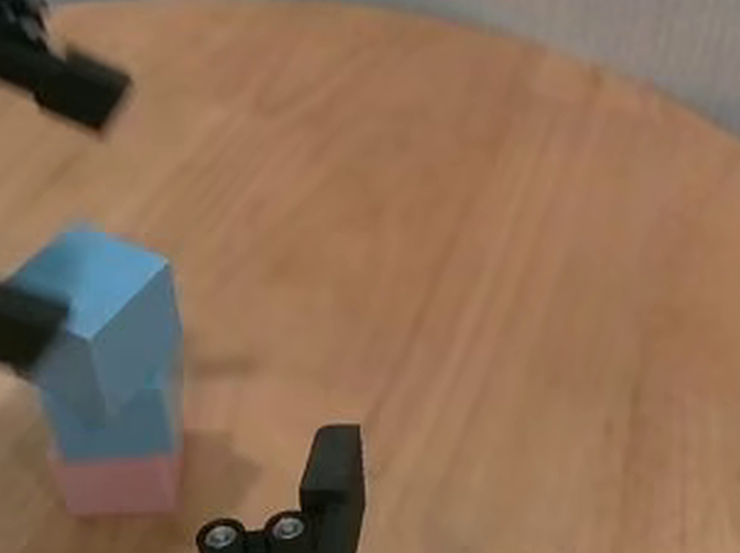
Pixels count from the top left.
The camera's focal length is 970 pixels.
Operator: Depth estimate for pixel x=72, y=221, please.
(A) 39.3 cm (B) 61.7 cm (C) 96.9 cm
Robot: A
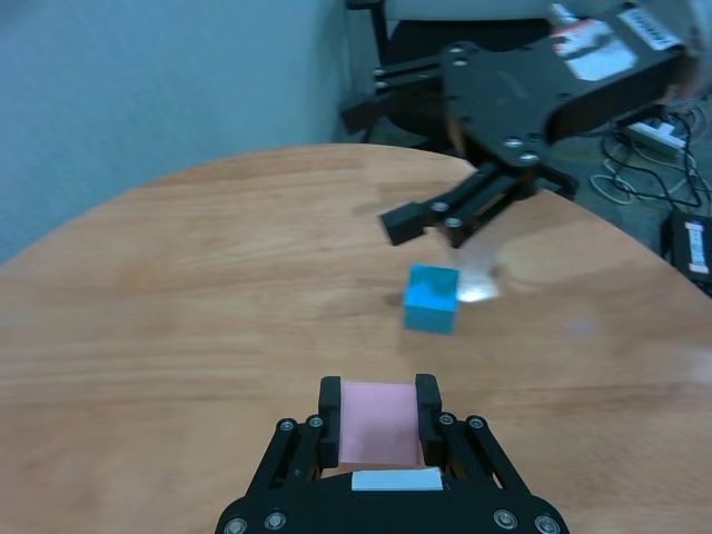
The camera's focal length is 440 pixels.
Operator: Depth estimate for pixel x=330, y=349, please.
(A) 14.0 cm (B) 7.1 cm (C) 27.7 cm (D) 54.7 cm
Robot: C
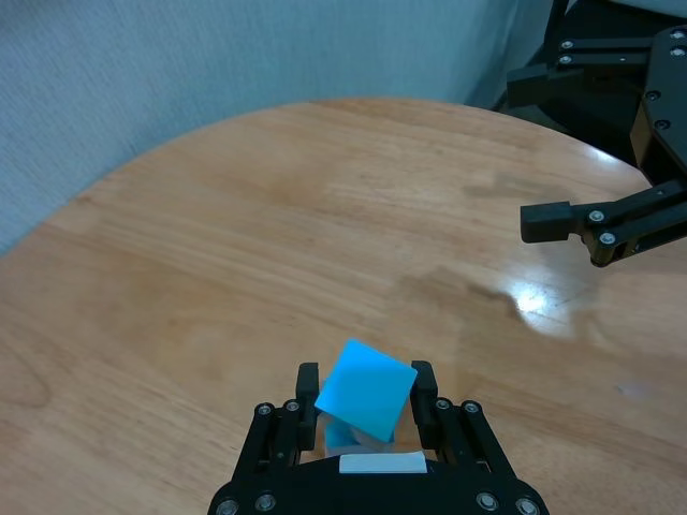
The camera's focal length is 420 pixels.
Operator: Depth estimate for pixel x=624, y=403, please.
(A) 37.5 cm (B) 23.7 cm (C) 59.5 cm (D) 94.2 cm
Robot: B
